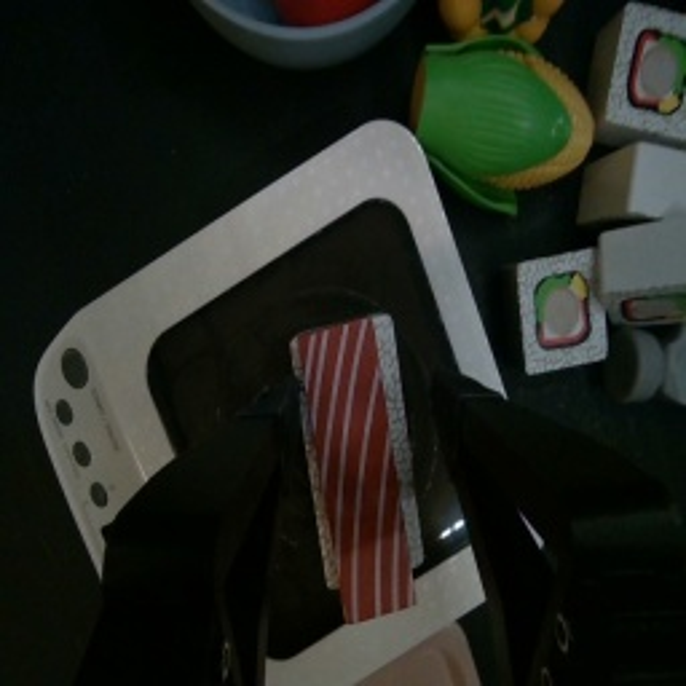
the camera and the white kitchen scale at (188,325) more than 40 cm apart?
No.
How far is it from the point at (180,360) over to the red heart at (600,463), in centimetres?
Not found.
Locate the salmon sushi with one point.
(357,462)
